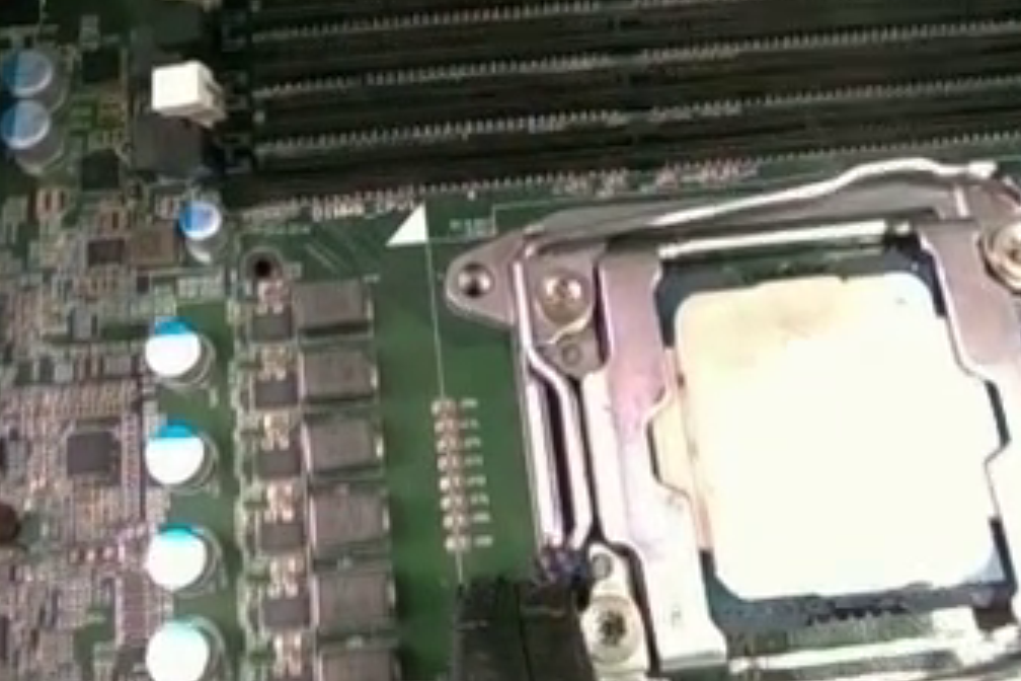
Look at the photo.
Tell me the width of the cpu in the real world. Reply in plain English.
I'd estimate 4.9 centimeters.
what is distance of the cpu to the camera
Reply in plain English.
Estimated at 17.0 centimeters.
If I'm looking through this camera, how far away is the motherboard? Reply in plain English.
It's 18.1 centimeters away.
